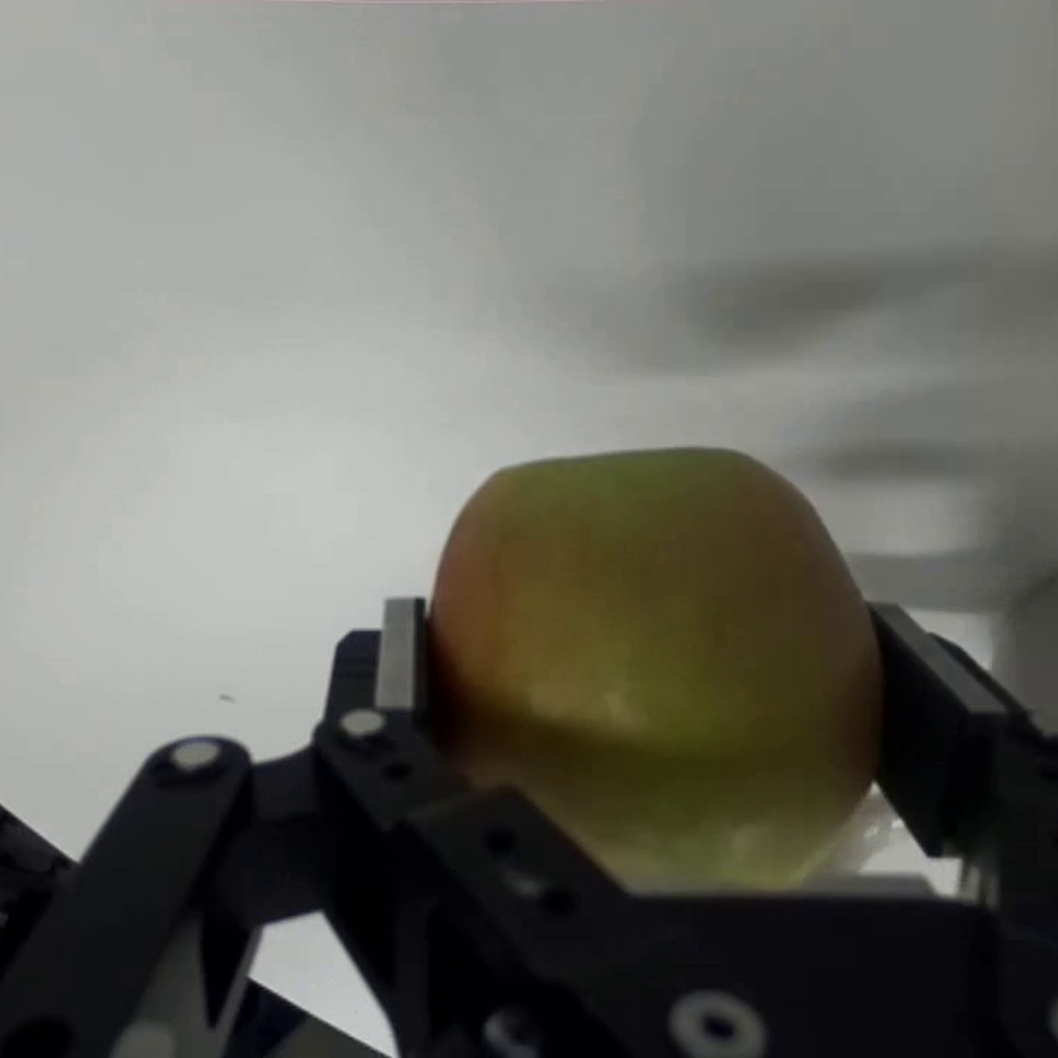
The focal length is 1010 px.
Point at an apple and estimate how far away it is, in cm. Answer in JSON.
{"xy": [650, 575], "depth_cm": 13.4}
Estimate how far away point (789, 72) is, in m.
0.145
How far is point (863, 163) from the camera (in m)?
0.151
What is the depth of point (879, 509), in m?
0.199
